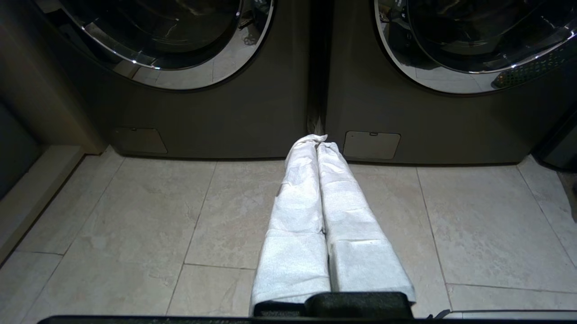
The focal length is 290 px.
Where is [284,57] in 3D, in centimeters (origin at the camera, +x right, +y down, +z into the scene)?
(-0.4, -27.2, 73.9)

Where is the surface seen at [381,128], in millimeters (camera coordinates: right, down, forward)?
(284, -114, 882)

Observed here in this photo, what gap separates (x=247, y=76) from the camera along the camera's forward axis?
30.48 inches

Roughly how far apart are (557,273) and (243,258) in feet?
2.707

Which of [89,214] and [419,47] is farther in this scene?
[89,214]

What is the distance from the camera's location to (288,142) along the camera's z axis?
0.971 m

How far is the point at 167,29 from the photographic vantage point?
68.8cm

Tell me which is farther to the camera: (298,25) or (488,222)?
(488,222)

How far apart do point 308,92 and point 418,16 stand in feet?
1.125

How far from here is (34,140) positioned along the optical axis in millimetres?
992

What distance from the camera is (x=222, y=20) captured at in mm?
672

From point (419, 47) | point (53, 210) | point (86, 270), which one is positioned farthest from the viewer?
point (53, 210)

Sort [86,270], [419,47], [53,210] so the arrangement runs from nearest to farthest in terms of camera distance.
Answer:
[419,47]
[86,270]
[53,210]

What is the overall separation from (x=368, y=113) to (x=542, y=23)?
17.95 inches

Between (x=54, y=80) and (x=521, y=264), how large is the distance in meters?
1.371

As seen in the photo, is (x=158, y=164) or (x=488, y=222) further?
(x=158, y=164)

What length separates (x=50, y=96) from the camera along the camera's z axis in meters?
0.851

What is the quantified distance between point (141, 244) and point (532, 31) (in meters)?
1.174

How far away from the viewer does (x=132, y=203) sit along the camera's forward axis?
0.937 m

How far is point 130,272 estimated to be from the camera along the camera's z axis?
796 millimetres

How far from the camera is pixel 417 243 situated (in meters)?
0.823

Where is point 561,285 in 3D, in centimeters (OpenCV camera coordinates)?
(69.6, 30.1, 73.5)

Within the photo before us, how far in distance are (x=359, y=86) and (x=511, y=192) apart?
2.018ft
